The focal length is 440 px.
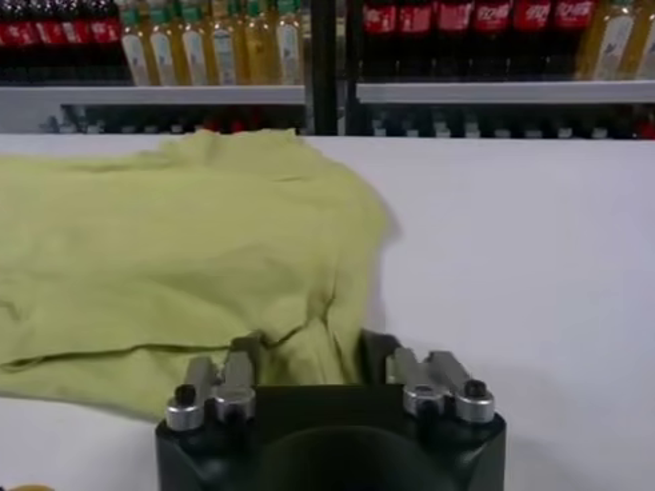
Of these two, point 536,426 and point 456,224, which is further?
point 456,224

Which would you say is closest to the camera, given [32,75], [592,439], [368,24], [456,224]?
[592,439]

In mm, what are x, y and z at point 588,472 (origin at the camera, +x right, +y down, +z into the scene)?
(105, 92, 181)

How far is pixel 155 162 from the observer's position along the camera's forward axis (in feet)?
1.454

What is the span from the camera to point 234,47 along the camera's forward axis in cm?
95.2

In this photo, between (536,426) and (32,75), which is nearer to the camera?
(536,426)

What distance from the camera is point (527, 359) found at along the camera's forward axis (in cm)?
23.0

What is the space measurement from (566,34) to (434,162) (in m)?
0.642

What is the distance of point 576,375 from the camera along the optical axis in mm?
221

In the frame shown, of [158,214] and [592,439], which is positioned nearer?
[592,439]

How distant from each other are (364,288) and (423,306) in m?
0.036

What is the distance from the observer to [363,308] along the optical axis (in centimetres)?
25.8

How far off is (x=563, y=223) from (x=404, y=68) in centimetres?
69.3

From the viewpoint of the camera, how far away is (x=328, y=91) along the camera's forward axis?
0.868m

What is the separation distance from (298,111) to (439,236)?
0.934 meters

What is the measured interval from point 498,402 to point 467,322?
5.3 centimetres

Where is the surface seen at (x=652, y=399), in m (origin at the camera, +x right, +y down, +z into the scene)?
(0.150, 0.071, 0.210)

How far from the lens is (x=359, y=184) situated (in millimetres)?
381

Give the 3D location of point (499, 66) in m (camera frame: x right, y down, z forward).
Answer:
(0.343, -0.359, 0.904)

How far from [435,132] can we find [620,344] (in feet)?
2.923

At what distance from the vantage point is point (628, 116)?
1088mm

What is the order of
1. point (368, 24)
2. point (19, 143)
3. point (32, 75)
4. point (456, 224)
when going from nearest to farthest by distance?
point (456, 224) → point (19, 143) → point (368, 24) → point (32, 75)

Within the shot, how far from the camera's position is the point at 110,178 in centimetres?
42.0
